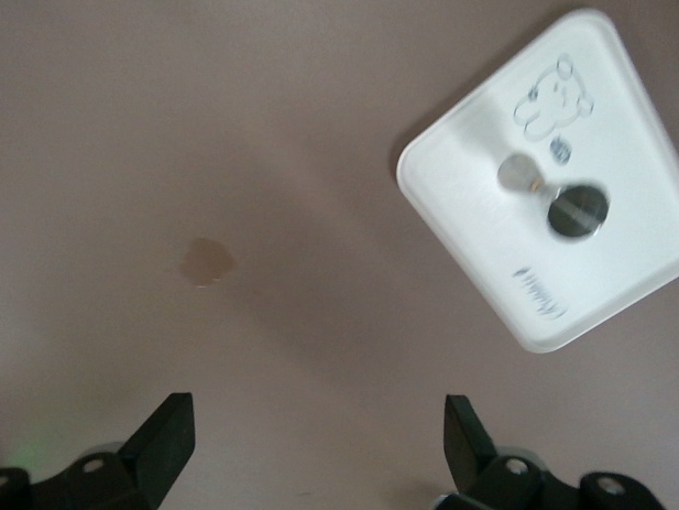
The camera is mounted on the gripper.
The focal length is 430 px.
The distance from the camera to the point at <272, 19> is 36 centimeters.
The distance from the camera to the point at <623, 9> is 36 centimeters.
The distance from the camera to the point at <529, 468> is 10 centimeters.
